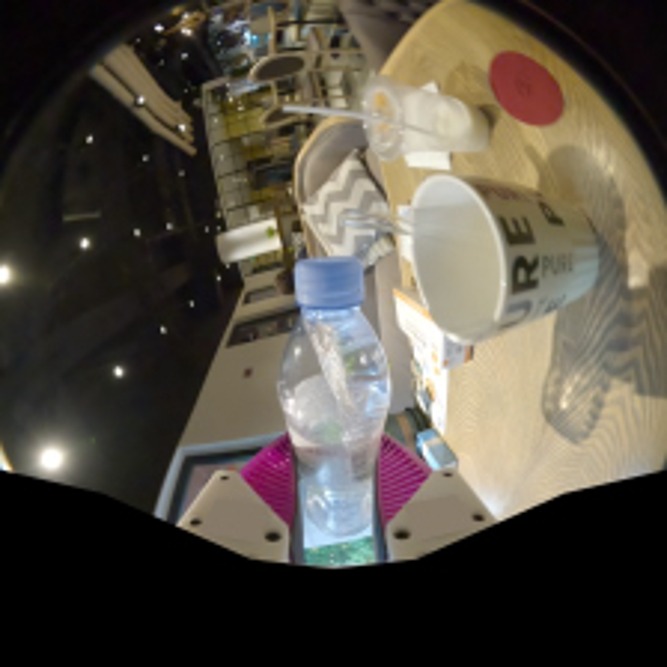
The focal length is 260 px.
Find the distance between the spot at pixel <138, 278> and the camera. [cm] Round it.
Roughly 268 cm
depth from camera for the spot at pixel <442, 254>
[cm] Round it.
Roughly 15 cm
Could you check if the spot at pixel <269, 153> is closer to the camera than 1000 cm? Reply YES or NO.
YES
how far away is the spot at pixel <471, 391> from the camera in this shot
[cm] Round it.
Roughly 34 cm
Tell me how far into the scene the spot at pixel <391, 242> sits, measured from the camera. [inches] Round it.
Roughly 41 in
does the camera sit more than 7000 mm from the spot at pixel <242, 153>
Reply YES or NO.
NO
